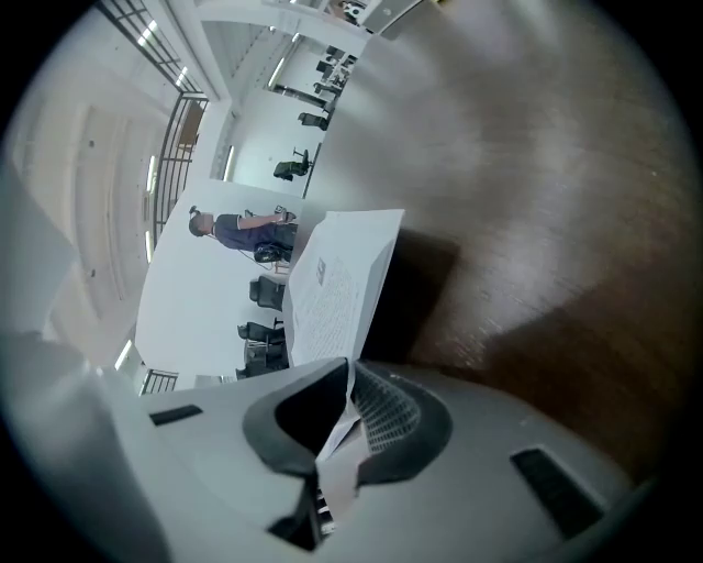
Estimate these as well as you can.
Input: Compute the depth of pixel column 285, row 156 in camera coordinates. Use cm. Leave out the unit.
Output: 394.2
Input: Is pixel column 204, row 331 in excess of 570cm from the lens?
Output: no
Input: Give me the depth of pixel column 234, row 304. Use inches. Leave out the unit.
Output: 96.1
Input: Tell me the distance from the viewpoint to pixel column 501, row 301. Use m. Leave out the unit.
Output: 0.062
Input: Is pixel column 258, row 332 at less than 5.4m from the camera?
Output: yes
